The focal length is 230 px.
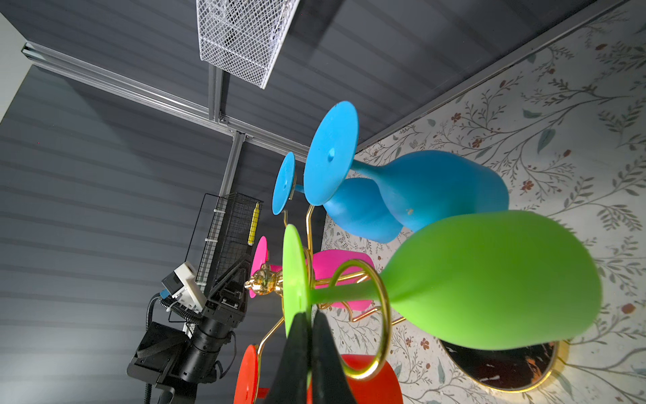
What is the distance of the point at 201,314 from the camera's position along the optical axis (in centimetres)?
37.4

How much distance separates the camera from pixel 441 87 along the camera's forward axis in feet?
1.603

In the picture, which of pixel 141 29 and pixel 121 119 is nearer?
pixel 141 29

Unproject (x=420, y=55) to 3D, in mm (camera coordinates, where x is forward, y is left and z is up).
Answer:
(427, -203, 252)

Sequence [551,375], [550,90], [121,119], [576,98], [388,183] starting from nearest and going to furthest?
[388,183] < [551,375] < [576,98] < [550,90] < [121,119]

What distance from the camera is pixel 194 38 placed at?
1.601 ft

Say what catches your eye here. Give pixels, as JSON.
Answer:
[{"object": "gold ring", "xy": [381, 298]}]

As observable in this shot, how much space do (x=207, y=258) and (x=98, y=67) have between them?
0.603 m

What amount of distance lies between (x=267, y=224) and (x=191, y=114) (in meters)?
0.426

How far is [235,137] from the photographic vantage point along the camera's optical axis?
790 mm

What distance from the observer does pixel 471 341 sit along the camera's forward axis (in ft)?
0.319

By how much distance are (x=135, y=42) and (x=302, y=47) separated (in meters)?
0.411

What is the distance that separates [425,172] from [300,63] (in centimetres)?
43.0

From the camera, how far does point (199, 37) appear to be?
1.035 ft

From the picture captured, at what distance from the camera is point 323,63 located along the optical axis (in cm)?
48.7

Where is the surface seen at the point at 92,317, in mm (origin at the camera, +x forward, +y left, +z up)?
(602, 587, -298)

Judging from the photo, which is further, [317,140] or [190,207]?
[190,207]

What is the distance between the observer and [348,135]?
14.9 cm
